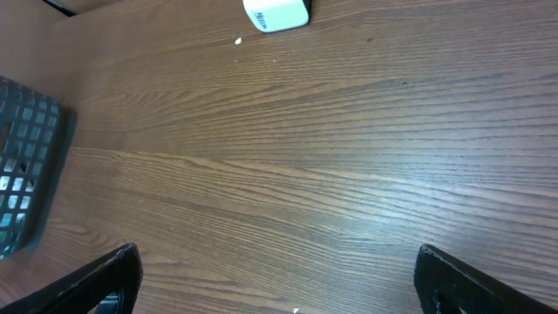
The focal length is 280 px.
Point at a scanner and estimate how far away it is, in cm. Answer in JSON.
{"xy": [275, 14], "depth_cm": 41.2}
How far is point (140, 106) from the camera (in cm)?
56.7
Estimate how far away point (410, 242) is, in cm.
29.9
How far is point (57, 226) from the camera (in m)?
0.606
